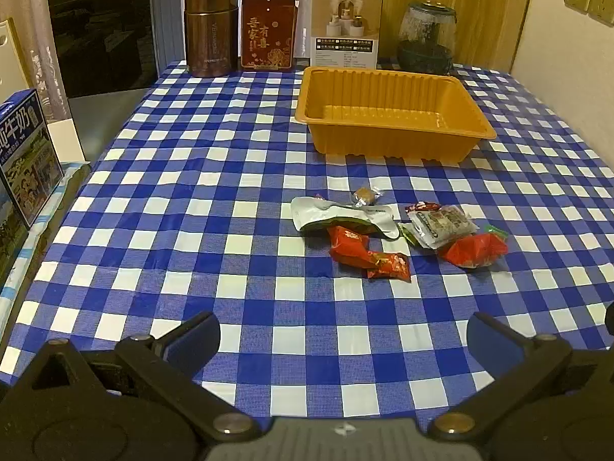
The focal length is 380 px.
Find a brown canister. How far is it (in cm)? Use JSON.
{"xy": [212, 3], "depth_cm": 61.3}
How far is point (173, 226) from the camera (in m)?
0.391
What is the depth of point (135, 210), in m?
0.405
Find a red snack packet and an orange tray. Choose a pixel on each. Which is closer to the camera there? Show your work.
Red snack packet: pixel (479, 250), depth ≈ 34.8 cm
Orange tray: pixel (394, 99), depth ≈ 64.2 cm
Comparison: 34.8 < 64.2
Closer to the camera: red snack packet
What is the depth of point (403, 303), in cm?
34.7
